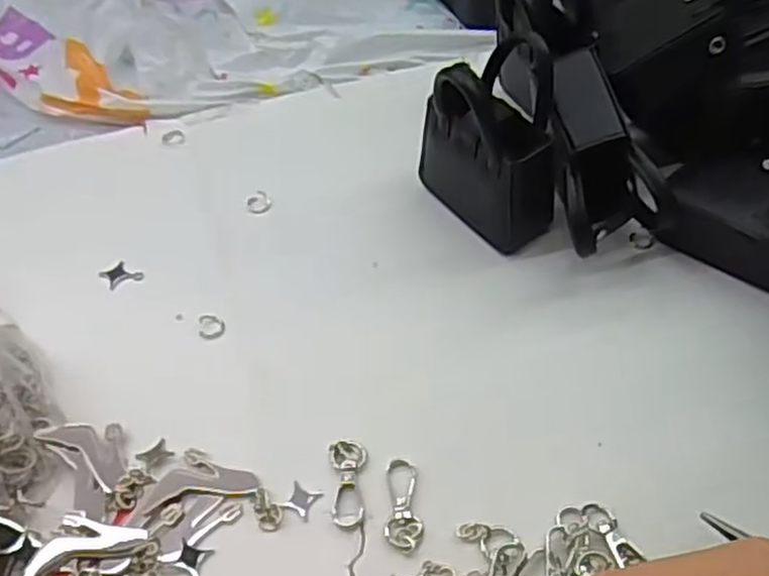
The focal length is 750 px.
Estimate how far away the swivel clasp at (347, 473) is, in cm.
32.2
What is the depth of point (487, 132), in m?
0.362
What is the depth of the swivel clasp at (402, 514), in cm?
31.5
